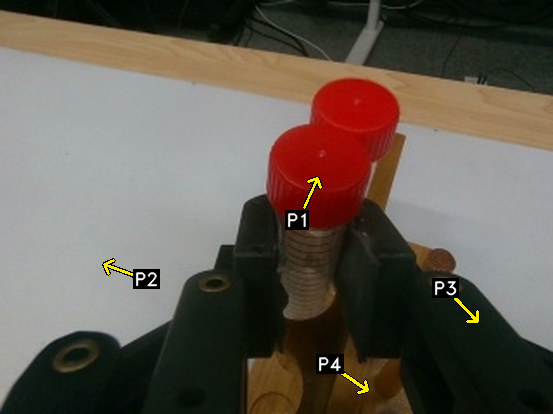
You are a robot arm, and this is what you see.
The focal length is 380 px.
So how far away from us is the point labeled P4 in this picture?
roughly 15.4 centimetres
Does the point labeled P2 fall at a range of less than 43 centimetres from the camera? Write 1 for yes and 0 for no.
1
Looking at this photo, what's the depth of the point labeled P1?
roughly 7.6 centimetres
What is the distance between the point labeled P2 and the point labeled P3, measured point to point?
roughly 20.3 centimetres
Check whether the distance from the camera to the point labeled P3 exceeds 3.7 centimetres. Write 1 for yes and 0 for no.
1
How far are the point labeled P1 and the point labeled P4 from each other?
roughly 11.7 centimetres
